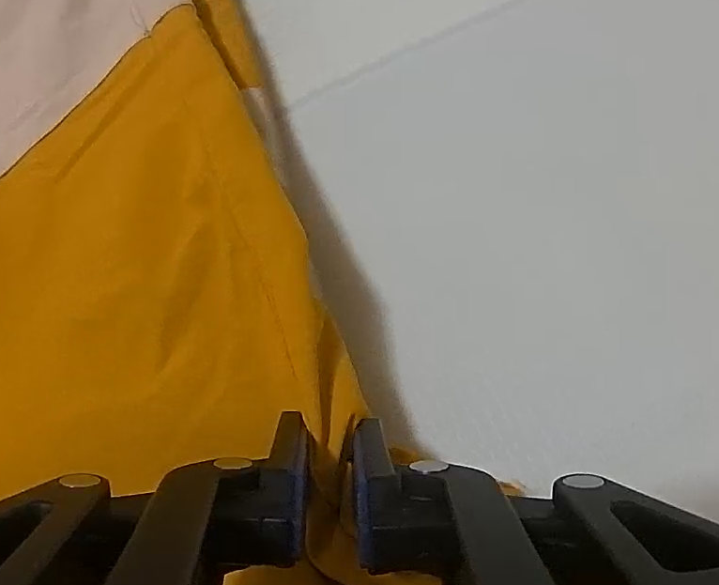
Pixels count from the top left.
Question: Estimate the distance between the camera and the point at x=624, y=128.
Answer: 22.5 cm

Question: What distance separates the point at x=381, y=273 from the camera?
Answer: 21.9 cm

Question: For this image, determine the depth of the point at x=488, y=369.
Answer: 19.9 cm

